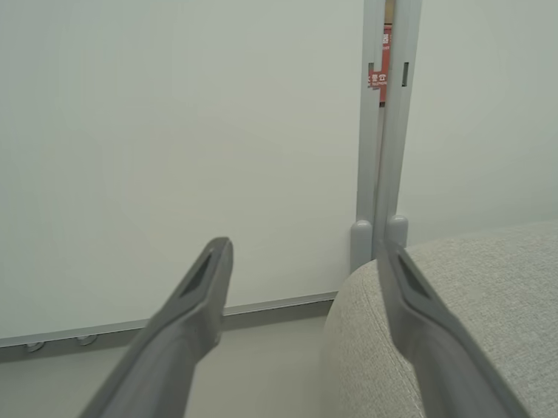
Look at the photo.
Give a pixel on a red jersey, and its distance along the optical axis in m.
I can't find the red jersey in this picture.
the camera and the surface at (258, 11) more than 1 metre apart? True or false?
False
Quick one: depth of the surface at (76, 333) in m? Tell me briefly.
It's roughly 0.633 metres from the lens.
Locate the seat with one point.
(557, 323)
